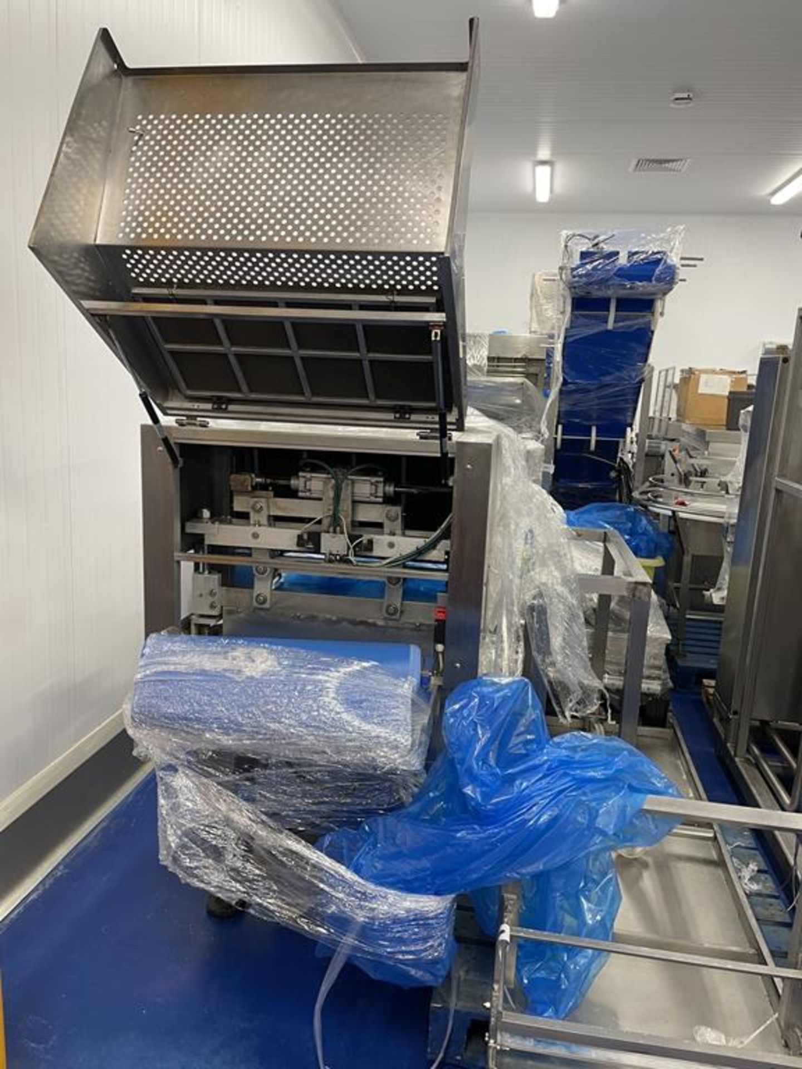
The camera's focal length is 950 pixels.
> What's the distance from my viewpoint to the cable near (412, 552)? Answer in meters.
approximately 2.581 m
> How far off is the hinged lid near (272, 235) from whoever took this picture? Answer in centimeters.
approximately 214.3 cm
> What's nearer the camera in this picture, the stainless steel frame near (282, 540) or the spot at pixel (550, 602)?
the stainless steel frame near (282, 540)
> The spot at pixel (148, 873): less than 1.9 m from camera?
no
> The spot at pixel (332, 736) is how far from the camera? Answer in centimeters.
approximately 213.6 cm
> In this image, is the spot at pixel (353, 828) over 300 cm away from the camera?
no
